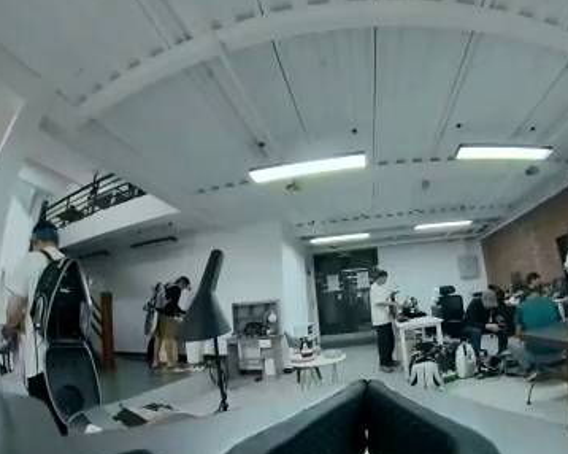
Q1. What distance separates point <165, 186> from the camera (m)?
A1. Approximately 3.69m.

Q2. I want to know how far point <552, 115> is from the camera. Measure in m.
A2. Approximately 1.56m.

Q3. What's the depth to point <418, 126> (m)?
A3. Approximately 2.36m.

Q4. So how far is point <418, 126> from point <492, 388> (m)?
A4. Approximately 3.16m.

